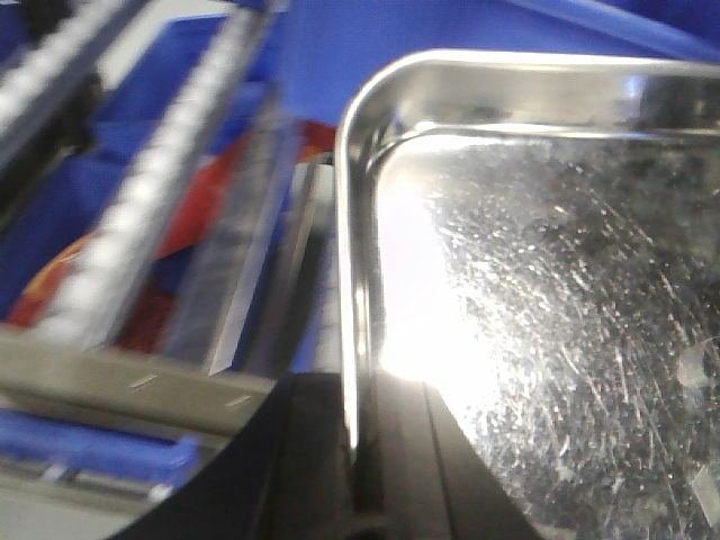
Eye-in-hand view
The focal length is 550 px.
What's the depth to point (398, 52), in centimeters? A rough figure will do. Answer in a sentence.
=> The distance from the camera to point (398, 52) comes out to 41 centimetres.
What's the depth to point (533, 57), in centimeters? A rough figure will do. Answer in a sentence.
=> The distance from the camera to point (533, 57) comes out to 19 centimetres.
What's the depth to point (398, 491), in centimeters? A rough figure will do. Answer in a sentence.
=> The distance from the camera to point (398, 491) comes out to 8 centimetres.
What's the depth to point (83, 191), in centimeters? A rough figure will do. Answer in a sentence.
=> The distance from the camera to point (83, 191) comes out to 91 centimetres.
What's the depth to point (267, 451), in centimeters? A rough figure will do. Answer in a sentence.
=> The distance from the camera to point (267, 451) comes out to 8 centimetres.
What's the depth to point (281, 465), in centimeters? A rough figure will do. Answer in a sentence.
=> The distance from the camera to point (281, 465) comes out to 8 centimetres.
